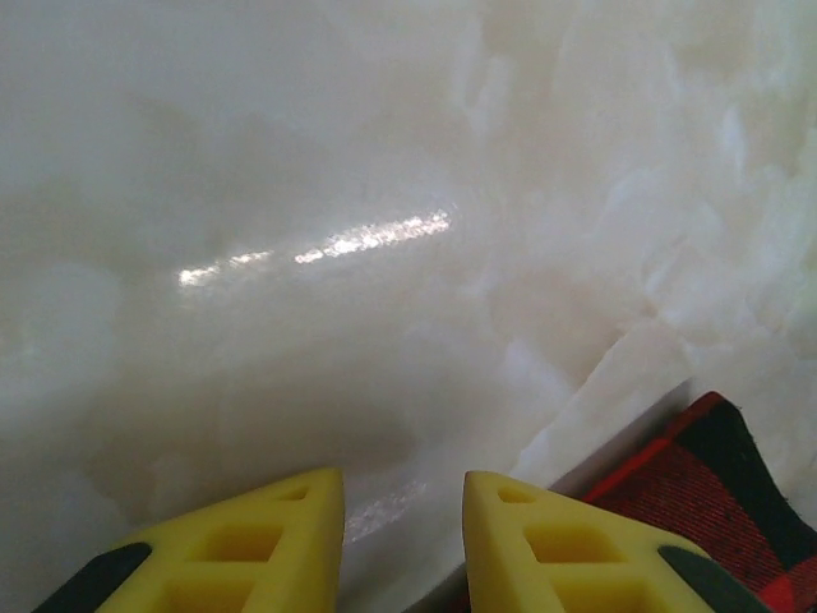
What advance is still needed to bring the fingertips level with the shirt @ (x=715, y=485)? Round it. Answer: ~2 centimeters
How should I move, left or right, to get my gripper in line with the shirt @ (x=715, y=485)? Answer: right
